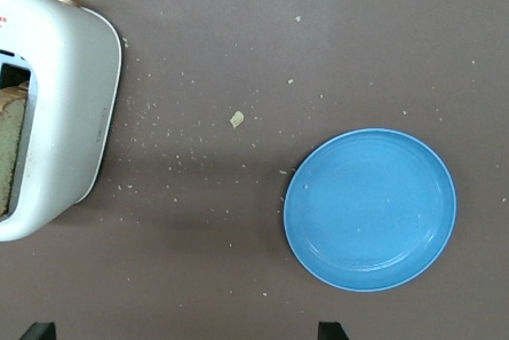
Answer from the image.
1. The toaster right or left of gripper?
Left
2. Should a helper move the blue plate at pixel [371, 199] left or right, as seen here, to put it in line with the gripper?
Left
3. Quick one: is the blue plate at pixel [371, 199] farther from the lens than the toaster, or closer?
Farther
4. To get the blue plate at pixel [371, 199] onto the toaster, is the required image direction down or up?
Up
